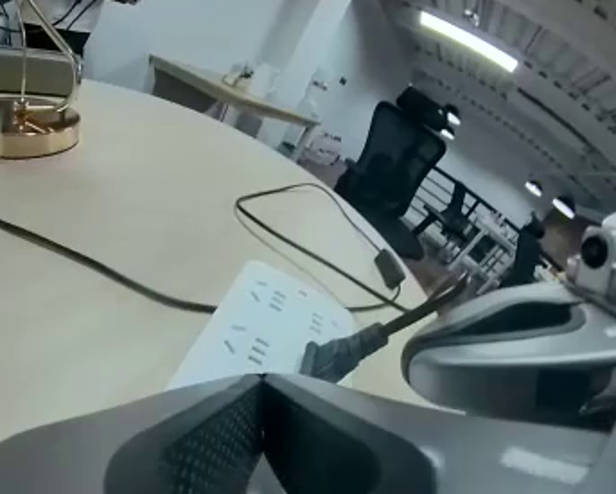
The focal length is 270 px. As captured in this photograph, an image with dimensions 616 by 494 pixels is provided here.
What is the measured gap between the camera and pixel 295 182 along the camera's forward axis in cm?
48.4

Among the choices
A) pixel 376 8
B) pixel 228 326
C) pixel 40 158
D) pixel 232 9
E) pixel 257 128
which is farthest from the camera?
pixel 376 8

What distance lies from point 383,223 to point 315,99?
8.694 feet

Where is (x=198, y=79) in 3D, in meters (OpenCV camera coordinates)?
(-0.625, -1.003, 1.375)

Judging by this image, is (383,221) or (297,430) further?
(383,221)

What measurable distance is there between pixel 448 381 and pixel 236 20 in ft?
8.70

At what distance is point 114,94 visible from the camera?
17.28 inches

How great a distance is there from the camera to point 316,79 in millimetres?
3064

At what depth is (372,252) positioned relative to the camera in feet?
1.30

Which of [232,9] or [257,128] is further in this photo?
[257,128]

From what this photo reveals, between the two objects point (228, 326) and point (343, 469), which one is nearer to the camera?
point (343, 469)

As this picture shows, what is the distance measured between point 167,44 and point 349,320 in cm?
223.1

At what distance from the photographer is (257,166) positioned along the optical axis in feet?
1.50

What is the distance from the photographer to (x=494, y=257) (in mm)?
3462

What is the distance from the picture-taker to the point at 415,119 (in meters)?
1.44

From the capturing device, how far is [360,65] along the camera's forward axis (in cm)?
363.6

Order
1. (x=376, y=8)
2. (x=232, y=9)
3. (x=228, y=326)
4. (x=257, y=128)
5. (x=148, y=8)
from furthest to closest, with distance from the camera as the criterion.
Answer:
(x=376, y=8) > (x=257, y=128) > (x=232, y=9) > (x=148, y=8) > (x=228, y=326)

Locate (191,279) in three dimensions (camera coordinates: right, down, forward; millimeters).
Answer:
(-85, 24, 186)

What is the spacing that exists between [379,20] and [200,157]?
443.7cm

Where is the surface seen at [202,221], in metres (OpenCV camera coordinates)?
(-0.102, -0.025, 0.249)

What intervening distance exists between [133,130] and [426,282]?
9.161 feet

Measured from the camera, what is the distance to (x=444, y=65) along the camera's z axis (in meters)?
4.25

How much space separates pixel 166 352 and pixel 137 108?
1.675 feet
